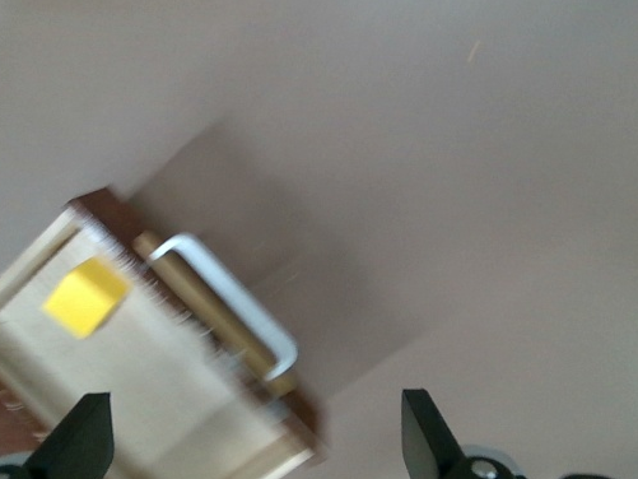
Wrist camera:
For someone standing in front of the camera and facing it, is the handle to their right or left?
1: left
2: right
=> 2
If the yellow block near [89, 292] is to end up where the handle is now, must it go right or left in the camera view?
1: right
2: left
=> 1
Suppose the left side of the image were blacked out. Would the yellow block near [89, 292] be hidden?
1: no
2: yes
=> 2
